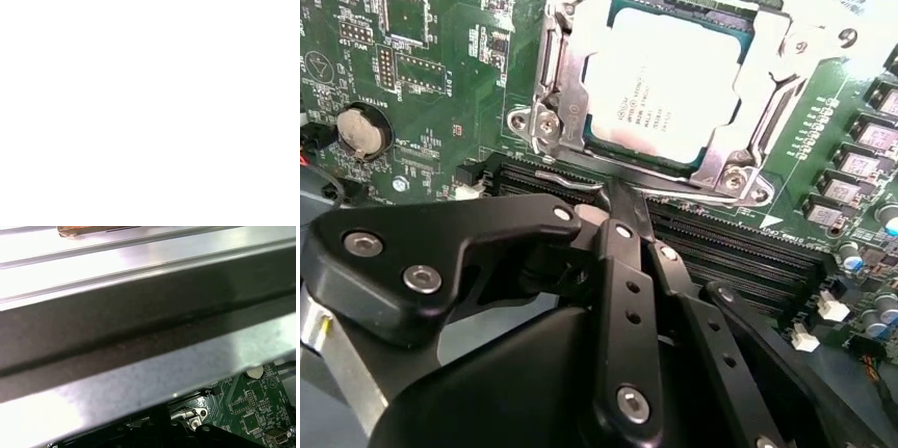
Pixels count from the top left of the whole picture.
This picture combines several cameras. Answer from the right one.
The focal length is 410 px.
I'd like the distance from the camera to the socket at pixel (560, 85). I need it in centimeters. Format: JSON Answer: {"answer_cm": 14.0}
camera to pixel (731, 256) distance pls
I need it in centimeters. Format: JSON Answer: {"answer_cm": 17.0}
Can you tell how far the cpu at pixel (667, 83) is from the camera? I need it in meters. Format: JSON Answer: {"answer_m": 0.131}
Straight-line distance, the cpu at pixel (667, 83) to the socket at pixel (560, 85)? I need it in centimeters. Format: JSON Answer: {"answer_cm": 3.6}
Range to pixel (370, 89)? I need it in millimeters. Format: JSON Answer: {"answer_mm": 163}
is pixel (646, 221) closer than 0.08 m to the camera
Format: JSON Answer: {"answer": false}
